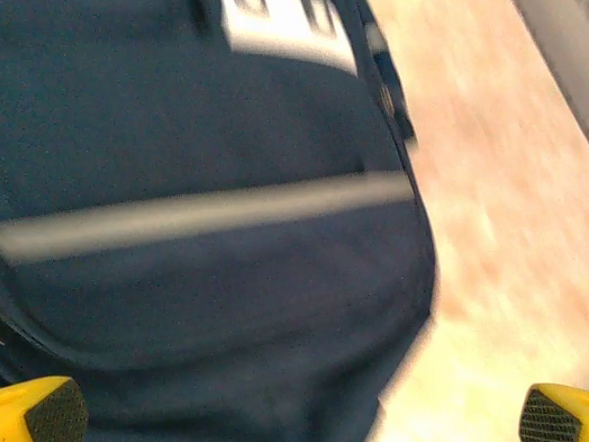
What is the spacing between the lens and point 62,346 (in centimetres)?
17.5

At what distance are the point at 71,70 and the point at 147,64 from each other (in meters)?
0.035

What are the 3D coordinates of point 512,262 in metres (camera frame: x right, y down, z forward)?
(0.222, 0.043, 0.445)

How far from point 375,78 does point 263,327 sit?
212 millimetres

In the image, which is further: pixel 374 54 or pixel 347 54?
pixel 374 54

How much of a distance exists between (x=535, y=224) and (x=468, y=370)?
200mm

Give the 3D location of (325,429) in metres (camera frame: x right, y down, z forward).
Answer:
(0.016, 0.111, 0.229)

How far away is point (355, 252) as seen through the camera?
0.244 metres

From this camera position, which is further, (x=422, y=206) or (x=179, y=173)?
(x=422, y=206)

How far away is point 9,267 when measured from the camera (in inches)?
6.68

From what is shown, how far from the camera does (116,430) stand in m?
0.192

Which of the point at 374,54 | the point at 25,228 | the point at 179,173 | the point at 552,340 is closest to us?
the point at 25,228

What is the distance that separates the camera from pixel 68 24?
216 millimetres

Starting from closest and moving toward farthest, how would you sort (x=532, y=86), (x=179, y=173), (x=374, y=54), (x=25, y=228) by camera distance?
(x=25, y=228) < (x=179, y=173) < (x=374, y=54) < (x=532, y=86)

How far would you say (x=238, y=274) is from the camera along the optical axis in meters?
0.209

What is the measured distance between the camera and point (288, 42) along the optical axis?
0.936 ft

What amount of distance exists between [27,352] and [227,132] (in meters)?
0.133

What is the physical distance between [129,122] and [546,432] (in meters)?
0.194

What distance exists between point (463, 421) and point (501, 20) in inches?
20.75

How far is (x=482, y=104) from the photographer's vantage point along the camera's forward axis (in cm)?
52.4

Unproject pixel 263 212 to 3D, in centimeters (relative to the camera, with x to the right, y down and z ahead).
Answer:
(-1.5, -0.4, 21.6)

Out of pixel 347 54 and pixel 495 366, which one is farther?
pixel 495 366

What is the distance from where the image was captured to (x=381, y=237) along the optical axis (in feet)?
0.839
